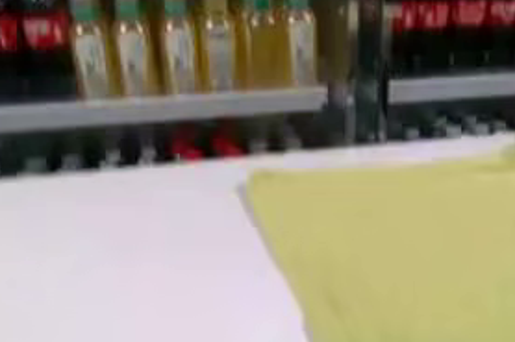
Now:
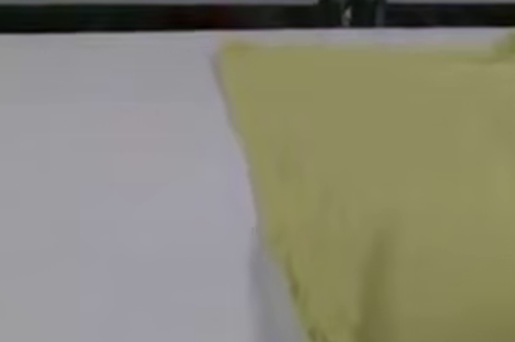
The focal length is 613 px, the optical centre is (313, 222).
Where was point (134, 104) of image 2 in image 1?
[165, 242]
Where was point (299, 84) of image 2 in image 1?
[322, 209]
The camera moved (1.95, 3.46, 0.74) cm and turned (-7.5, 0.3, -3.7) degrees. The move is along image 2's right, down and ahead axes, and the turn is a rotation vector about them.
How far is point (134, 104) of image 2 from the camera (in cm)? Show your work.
Match in image 1: (165, 242)
Lens distortion: small
Without the rotation = (165, 242) rotated by (7.5, -0.3, 3.7) degrees = (162, 152)
Parallax in y = 152 − 104 = 48 px
Pixels from centre = 152 − 222 = -70 px
Depth = (focal length × move down − pixels from centre × move ahead) ÷ parallax = (613 × 3.46 − (-70) × 0.74) ÷ 48 = (2120.98 − (-51.8)) ÷ 48 = 2172.78 ÷ 48 = 45.3 cm
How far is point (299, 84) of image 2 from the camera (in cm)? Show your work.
Match in image 1: (322, 209)
Lens distortion: small
Without the rotation = (322, 209) rotated by (7.5, -0.3, 3.7) degrees = (322, 129)
Parallax in y = 129 − 84 = 45 px
Pixels from centre = 129 − 222 = -93 px
Depth = (focal length × move down − pixels from centre × move ahead) ÷ parallax = (613 × 3.46 − (-93) × 0.74) ÷ 45 = (2120.98 − (-68.82)) ÷ 45 = 2189.8 ÷ 45 = 48.7 cm
